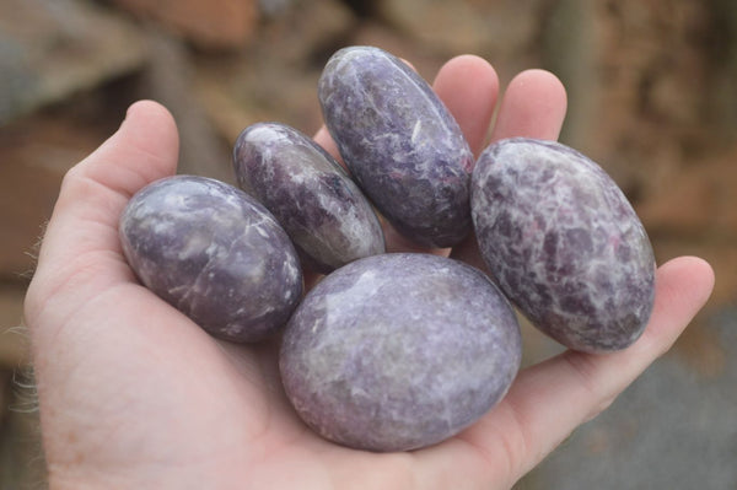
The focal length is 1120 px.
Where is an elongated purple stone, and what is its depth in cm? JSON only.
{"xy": [563, 242], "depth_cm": 29.3}
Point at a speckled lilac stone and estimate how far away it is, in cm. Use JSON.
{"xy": [398, 351], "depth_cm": 28.3}
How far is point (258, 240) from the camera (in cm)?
30.1
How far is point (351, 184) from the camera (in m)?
0.330
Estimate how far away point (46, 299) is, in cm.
29.3
